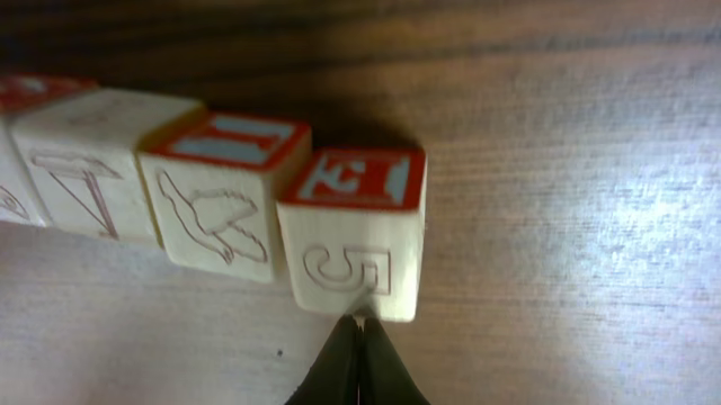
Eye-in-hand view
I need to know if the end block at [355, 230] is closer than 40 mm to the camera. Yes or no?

no

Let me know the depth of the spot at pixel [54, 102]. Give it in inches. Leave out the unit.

3.5

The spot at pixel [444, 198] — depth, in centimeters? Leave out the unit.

10.0

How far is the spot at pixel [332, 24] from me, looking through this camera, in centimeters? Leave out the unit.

8.2

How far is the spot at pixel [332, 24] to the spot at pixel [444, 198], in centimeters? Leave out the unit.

5.2

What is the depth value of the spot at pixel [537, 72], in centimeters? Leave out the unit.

7.9

